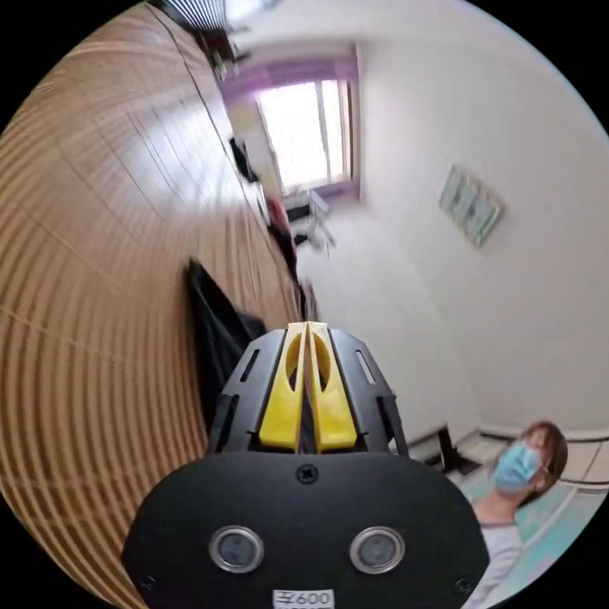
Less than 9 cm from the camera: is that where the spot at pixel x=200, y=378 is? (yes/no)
no
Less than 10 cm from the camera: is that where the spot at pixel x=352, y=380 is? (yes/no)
yes
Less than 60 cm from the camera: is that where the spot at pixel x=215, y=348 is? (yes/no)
yes
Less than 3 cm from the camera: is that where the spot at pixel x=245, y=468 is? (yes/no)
no
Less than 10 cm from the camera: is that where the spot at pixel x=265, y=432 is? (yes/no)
yes
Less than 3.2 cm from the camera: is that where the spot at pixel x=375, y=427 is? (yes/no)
no
